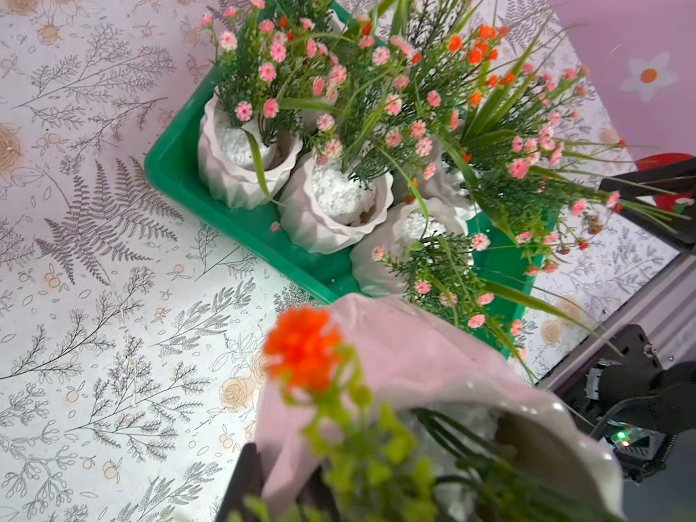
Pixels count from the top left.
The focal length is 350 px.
true distance the point at [323, 170] to the point at [111, 192]:
198 millimetres
the point at [23, 7] depth from viewpoint:
274 millimetres
the point at [630, 331] distance from lens:
525 millimetres
depth of the point at [247, 202]:
310 millimetres
larger camera distance the point at [567, 393] or the point at [111, 192]:
The point at [567, 393]
